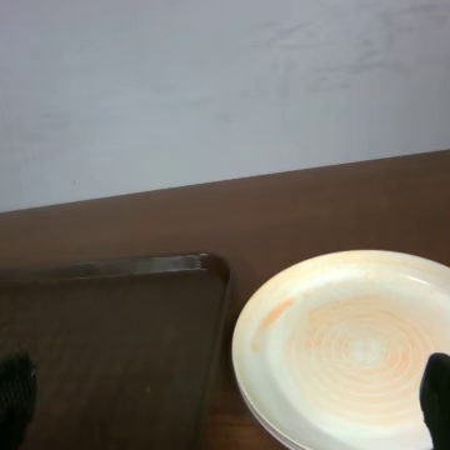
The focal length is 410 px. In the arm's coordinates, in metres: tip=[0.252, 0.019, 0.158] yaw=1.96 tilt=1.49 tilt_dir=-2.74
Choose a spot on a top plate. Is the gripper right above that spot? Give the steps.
Top plate: pixel (379, 344)
Spot straight below the gripper: below the image
Gap right in the image: about 0.080 m
Gap up in the image: about 0.148 m
Image right, in the arm's axes = (cos(yaw), sin(yaw)) = (cos(1.96), sin(1.96)) = (-0.379, 0.925)
Image up, in the arm's axes = (-sin(yaw), cos(yaw)) = (-0.925, -0.379)
Move = gap right * image right + gap up * image up = 0.080 * (-0.379, 0.925) + 0.148 * (-0.925, -0.379) = (-0.167, 0.018) m
Goal = tip + move = (0.252, 0.019) + (-0.167, 0.018) = (0.085, 0.037) m
Distance to move = sqrt((-0.167)^2 + 0.018^2) = 0.168 m
Lined up (within 0.02 m)? 0.168 >= 0.02, so no
